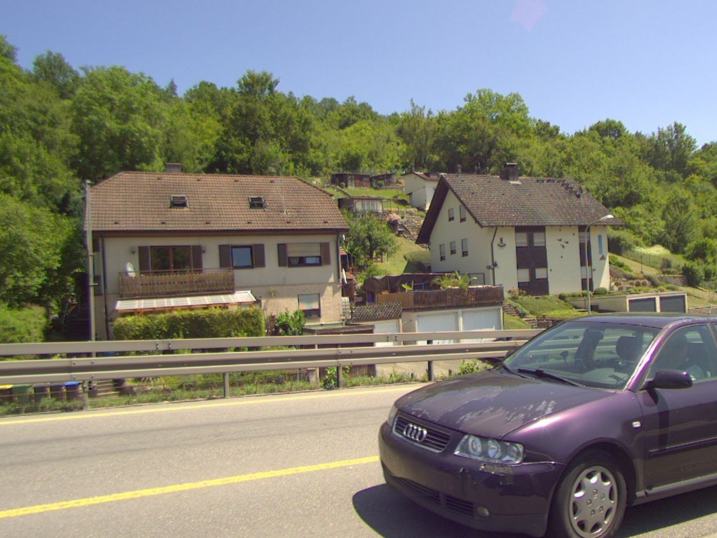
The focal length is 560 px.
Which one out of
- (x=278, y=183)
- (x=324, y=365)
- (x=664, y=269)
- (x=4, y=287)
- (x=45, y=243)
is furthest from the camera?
(x=664, y=269)

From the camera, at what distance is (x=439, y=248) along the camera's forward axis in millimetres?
50612

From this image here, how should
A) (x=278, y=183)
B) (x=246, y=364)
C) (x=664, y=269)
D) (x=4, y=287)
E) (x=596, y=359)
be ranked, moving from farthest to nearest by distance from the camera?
(x=664, y=269) → (x=278, y=183) → (x=4, y=287) → (x=246, y=364) → (x=596, y=359)

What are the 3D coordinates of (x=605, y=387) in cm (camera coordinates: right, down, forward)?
(184, 85, 401)

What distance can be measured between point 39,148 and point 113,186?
2048 cm

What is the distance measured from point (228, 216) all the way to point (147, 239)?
4.09 meters

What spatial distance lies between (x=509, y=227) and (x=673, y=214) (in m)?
41.6

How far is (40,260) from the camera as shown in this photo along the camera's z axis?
29766mm

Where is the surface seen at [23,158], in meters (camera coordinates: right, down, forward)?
(-25.06, -7.91, 45.48)

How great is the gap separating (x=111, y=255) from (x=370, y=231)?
22.3 meters

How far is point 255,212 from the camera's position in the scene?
31471 millimetres

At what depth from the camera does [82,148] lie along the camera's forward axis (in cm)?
6351

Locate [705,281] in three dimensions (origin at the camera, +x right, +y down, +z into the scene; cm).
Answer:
(3680, 125, 5643)

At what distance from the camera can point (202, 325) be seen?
25.9 metres

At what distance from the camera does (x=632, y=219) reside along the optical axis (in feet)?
232

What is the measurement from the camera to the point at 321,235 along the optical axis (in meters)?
32.1

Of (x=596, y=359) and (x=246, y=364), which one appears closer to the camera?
(x=596, y=359)

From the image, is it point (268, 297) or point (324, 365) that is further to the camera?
point (268, 297)

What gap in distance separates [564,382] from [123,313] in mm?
27568

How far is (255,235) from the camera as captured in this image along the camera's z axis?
3090cm

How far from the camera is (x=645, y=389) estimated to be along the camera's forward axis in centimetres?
386

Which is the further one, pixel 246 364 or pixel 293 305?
pixel 293 305

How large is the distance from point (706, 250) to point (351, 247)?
2025 inches
